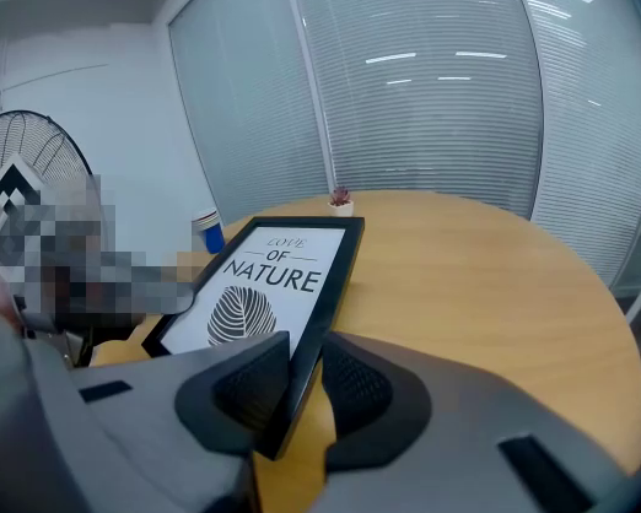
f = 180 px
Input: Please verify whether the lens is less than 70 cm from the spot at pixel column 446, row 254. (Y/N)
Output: Y.
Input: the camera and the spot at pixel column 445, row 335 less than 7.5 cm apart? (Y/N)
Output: N.
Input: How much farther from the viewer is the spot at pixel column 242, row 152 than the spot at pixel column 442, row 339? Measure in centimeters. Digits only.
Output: 89.6
